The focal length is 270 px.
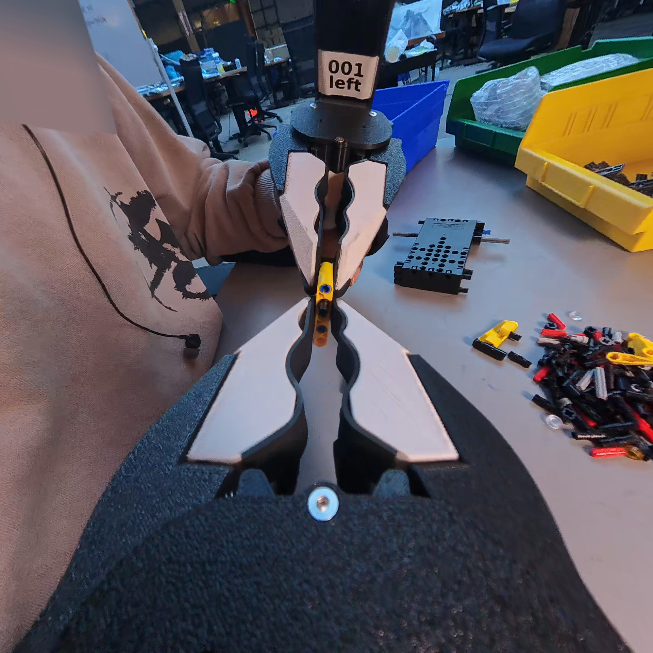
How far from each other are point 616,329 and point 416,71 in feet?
12.698

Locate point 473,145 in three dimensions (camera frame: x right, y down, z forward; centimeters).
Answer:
(26.5, -32.7, 49.5)

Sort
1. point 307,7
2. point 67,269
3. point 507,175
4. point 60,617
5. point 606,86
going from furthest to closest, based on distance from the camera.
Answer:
point 307,7
point 507,175
point 606,86
point 67,269
point 60,617

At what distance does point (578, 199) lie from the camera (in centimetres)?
29.2

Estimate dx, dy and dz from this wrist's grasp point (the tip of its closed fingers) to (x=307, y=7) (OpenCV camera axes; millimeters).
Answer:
(-329, -5442, 4541)

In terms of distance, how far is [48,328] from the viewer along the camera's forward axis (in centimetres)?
15.8

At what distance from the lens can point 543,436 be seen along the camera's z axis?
0.173 metres

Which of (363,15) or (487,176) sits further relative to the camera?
(487,176)

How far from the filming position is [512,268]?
283 mm

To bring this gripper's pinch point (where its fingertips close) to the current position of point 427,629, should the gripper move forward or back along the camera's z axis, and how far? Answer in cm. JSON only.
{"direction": "back", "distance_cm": 11.5}

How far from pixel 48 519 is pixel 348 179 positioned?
0.819 ft

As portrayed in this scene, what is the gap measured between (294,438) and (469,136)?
0.616m

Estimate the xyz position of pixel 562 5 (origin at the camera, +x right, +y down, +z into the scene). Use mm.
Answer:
(1928, -2620, 2240)

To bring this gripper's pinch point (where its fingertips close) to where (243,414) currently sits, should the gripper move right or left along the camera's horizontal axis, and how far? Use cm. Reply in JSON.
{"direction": "left", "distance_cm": 2.2}

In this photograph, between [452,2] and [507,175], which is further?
[452,2]

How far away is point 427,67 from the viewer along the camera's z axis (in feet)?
6.916

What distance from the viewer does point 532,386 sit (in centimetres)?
19.6

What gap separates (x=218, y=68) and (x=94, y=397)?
4.856m

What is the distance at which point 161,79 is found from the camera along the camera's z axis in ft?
7.631

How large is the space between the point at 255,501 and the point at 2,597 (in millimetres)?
167

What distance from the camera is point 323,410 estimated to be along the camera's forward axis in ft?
0.698

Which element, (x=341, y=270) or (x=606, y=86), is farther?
(x=606, y=86)

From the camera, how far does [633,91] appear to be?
12.95 inches

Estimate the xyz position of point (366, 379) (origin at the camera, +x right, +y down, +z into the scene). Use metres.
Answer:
(0.012, 0.016, 0.085)

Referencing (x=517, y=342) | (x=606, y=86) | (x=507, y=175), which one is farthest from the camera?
(x=507, y=175)

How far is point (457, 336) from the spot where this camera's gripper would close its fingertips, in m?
0.144

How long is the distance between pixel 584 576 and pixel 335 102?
31.5 cm
